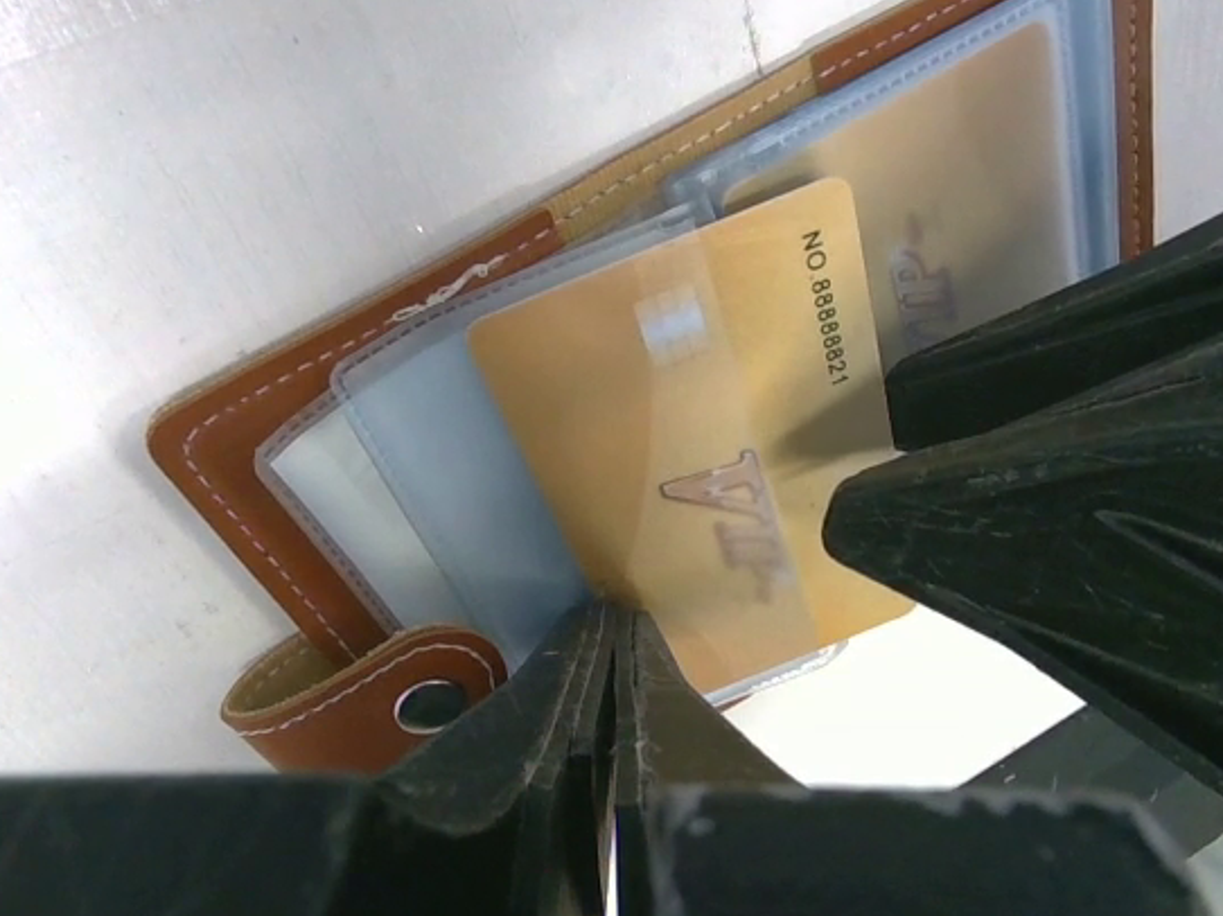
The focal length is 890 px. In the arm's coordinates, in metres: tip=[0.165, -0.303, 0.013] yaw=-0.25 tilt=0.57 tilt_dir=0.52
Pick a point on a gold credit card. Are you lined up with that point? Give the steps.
Gold credit card: pixel (671, 389)
Going straight down, the gripper lands at: (607, 603)
Gap right in the picture ~ 0.005 m
Gap up in the picture ~ 0.042 m
Picture right, in the arm's axes = (cos(yaw), sin(yaw)) = (cos(-0.25), sin(-0.25)) = (0.969, -0.247)
Picture up, in the arm's axes = (-sin(yaw), cos(yaw)) = (0.247, 0.969)
Move = gap right * picture right + gap up * picture up = 0.005 * (0.969, -0.247) + 0.042 * (0.247, 0.969) = (0.015, 0.039) m
Goal = tip + move = (0.165, -0.303) + (0.015, 0.039) = (0.180, -0.264) m
Distance to move = sqrt(0.015**2 + 0.039**2) = 0.042 m
Lined up (within 0.02 m)? 0.042 >= 0.02, so no
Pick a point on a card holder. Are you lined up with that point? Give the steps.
Card holder: pixel (206, 438)
Going straight down, the gripper lands at: (607, 603)
Gap right in the picture ~ -0.055 m
Gap up in the picture ~ 0.042 m
Picture right, in the arm's axes = (cos(yaw), sin(yaw)) = (cos(-0.25), sin(-0.25)) = (0.969, -0.247)
Picture up, in the arm's axes = (-sin(yaw), cos(yaw)) = (0.247, 0.969)
Move = gap right * picture right + gap up * picture up = -0.055 * (0.969, -0.247) + 0.042 * (0.247, 0.969) = (-0.043, 0.054) m
Goal = tip + move = (0.165, -0.303) + (-0.043, 0.054) = (0.122, -0.249) m
Distance to move = sqrt((-0.043)**2 + 0.054**2) = 0.069 m
Lined up (within 0.02 m)? 0.069 >= 0.02, so no
